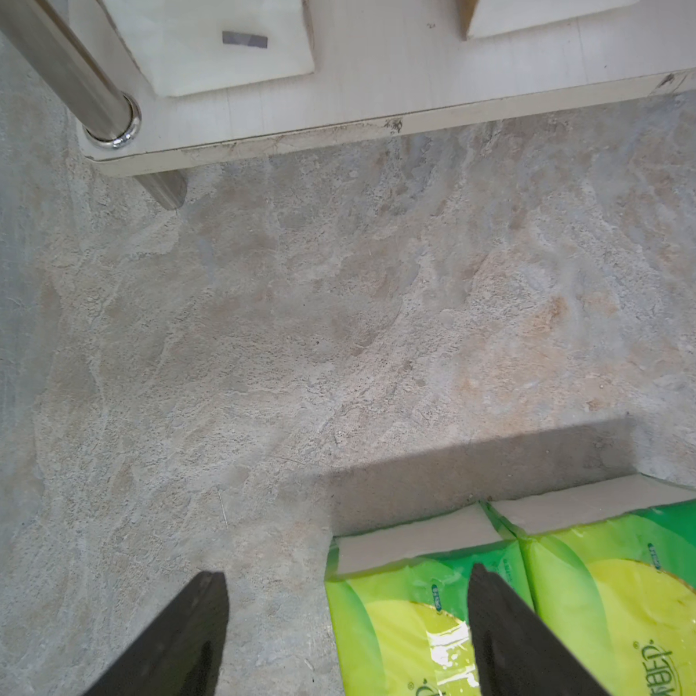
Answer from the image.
Operator: To drag the metal leg at x=65, y=54 away from the green pack at x=397, y=571, should I pull it leftward in the picture?
Robot: yes
Operator: Supposing the image were spun a quarter turn four times, would the metal leg at x=65, y=54 lie to the left or right of the green pack at x=397, y=571?
Robot: left
